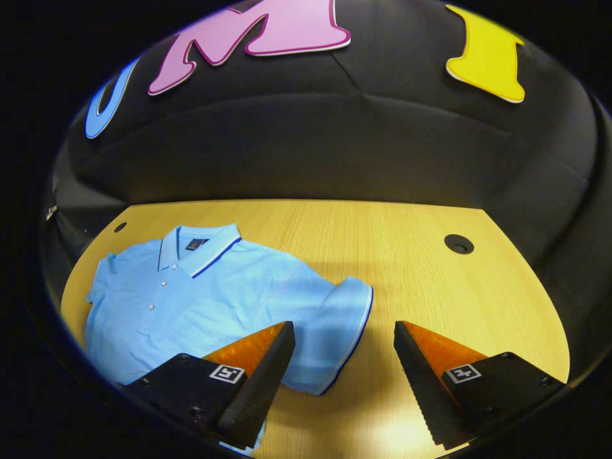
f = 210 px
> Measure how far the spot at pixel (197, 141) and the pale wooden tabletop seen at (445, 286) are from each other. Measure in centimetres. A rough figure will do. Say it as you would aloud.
fifty-one centimetres
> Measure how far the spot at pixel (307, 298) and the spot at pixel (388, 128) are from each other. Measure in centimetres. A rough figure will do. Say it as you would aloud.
thirty centimetres
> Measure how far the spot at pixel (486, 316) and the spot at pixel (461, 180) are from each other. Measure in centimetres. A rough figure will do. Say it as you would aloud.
thirty centimetres
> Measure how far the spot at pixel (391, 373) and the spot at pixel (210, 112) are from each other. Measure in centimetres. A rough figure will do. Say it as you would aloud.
forty-nine centimetres
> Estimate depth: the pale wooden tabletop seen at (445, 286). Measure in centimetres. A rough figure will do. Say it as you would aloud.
twenty centimetres
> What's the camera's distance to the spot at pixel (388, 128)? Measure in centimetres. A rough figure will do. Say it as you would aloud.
twenty-seven centimetres
